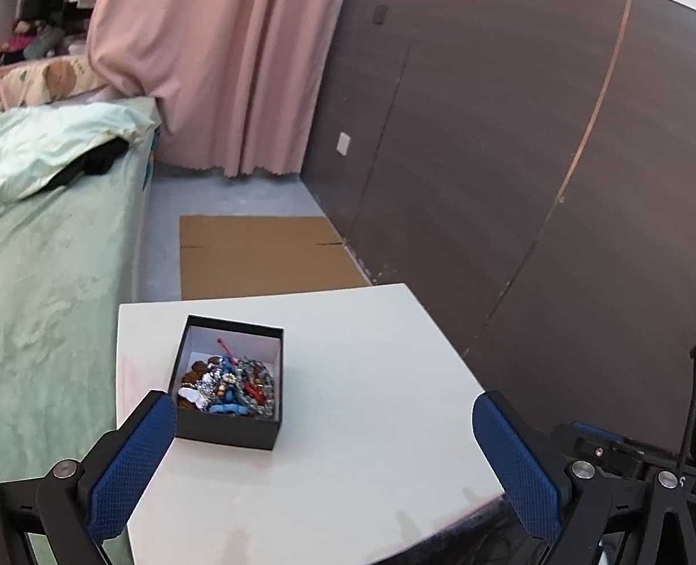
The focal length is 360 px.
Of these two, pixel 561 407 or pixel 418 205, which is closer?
pixel 561 407

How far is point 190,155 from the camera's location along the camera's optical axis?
1526mm

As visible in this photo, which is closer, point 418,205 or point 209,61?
point 418,205

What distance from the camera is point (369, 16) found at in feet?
3.89

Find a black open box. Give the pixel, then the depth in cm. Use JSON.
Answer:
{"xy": [228, 425], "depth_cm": 27.2}

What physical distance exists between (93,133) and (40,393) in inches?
25.16

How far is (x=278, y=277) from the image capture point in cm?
121.0

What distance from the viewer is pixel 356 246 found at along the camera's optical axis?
1.41 meters

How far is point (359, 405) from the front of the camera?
377 millimetres

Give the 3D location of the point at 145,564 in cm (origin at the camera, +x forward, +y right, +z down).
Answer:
(17.7, -15.4, 22.2)

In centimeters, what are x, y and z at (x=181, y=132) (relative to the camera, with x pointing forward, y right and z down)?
(141.5, -76.5, -70.7)

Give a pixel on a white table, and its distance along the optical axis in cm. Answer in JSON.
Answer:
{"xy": [366, 408], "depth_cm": 37.6}

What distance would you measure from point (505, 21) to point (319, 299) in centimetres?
84.7

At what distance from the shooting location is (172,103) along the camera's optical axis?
1.30 metres

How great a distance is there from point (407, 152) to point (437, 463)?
38.49 inches

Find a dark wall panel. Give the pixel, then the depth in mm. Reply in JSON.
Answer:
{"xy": [550, 178], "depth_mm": 653}

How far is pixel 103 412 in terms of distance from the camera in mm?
273

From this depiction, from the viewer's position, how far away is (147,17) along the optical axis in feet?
3.19

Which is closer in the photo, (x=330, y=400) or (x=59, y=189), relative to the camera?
(x=330, y=400)

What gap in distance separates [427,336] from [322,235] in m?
1.07
